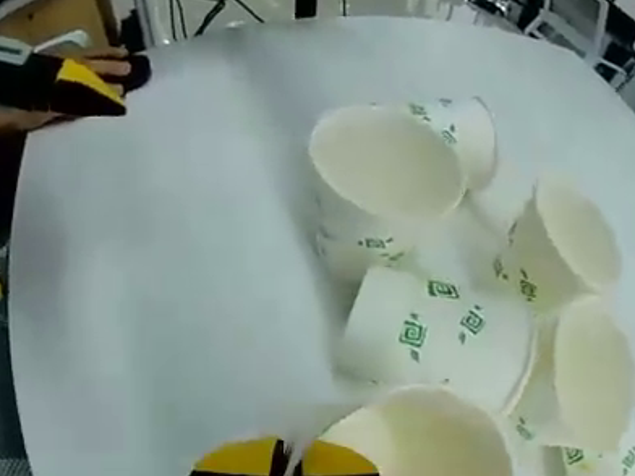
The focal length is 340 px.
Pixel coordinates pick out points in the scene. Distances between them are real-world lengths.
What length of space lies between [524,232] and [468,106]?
103mm

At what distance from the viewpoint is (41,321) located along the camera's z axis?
0.527 ft

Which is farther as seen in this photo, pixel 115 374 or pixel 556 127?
pixel 556 127

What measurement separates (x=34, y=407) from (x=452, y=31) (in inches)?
27.13

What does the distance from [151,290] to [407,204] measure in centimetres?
15.1

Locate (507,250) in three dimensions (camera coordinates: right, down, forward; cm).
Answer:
(11.5, 0.5, 18.1)

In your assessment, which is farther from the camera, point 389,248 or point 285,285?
point 285,285

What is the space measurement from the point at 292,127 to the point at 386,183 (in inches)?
5.79

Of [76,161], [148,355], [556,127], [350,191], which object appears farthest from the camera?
[556,127]

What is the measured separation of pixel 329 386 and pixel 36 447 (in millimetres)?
185

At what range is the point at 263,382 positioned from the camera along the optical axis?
16.6cm

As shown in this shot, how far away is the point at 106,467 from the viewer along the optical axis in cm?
12.5

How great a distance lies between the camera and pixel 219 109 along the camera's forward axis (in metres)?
0.275

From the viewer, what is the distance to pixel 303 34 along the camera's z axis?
0.372m

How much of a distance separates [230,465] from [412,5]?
334.5cm

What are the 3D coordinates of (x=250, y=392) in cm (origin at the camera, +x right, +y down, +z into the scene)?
(-3.4, 8.1, 16.2)

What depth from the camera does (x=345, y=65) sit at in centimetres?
33.7

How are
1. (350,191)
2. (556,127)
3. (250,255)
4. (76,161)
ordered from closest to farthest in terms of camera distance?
(350,191) < (250,255) < (76,161) < (556,127)

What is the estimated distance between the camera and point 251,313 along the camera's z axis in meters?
0.185

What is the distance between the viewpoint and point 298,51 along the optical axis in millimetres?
345

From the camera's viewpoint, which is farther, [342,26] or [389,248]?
[342,26]

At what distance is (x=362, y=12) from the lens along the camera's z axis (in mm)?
2160

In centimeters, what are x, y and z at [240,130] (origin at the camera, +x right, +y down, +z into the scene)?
(-6.1, -8.9, 26.2)
